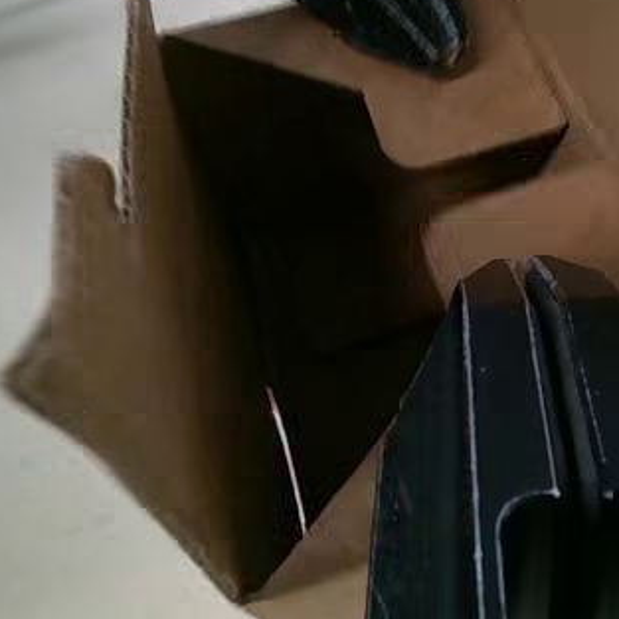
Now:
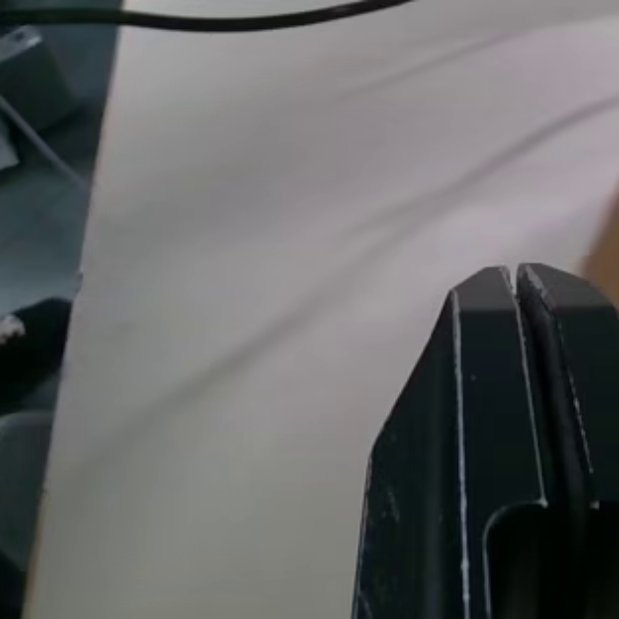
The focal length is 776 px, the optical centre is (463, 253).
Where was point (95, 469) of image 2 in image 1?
out of view
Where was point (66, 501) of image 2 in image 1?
out of view
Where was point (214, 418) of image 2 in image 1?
out of view
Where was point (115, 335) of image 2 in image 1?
out of view
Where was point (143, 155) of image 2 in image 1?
out of view
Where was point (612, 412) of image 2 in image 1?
on the gripper
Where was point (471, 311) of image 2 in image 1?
on the gripper
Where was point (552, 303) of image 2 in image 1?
on the gripper
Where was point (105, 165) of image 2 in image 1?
out of view
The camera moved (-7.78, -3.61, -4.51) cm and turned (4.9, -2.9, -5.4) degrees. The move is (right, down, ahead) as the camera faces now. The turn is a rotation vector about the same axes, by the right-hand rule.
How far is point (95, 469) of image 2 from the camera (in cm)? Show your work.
Same point in image 1: out of view, so can't triangulate
Estimated depth ≈ 21.1 cm
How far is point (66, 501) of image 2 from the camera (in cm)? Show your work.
Same point in image 1: out of view, so can't triangulate
Estimated depth ≈ 20.6 cm
